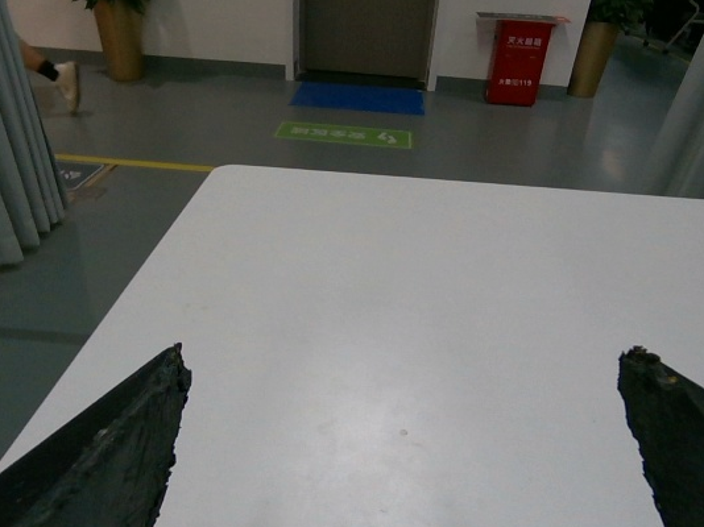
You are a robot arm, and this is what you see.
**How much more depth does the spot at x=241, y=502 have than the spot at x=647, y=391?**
Around 20.4 centimetres, I think.

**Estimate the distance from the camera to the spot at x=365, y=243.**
Approximately 56.4 centimetres.

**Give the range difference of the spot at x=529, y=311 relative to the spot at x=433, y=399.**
That's about 10.0 centimetres.

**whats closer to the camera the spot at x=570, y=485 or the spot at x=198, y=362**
the spot at x=570, y=485

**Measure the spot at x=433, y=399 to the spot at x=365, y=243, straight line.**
Just about 23.0 centimetres.

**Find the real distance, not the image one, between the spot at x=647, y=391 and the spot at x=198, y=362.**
Around 35.1 centimetres.

